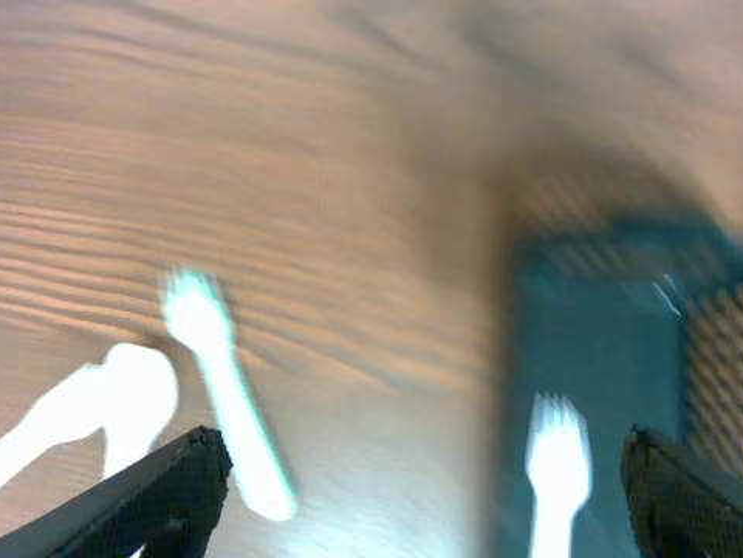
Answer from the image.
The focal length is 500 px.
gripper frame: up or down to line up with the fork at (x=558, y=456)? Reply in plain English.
Shift down.

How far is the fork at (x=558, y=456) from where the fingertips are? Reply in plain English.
About 22.7 centimeters straight-line.

